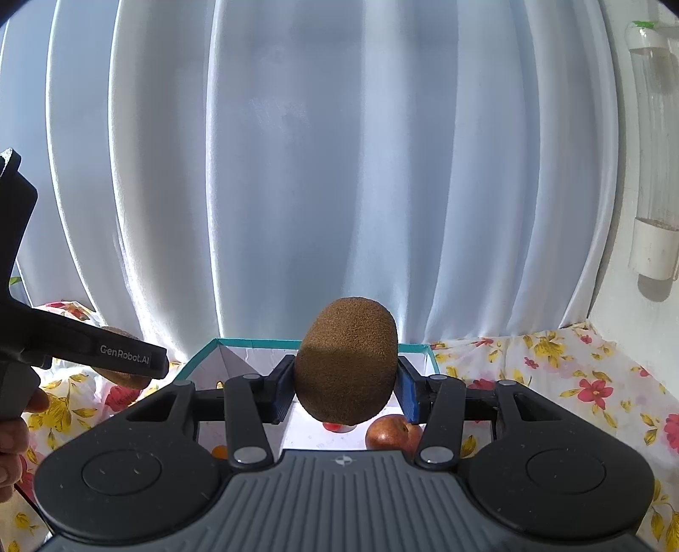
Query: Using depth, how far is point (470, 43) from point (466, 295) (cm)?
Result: approximately 40.7 centimetres
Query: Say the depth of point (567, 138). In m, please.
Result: approximately 0.381 metres
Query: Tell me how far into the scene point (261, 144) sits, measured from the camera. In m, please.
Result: approximately 0.382 metres
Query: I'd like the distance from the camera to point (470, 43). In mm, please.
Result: approximately 330 millimetres
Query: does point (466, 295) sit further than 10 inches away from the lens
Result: yes
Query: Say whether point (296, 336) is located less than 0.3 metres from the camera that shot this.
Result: no
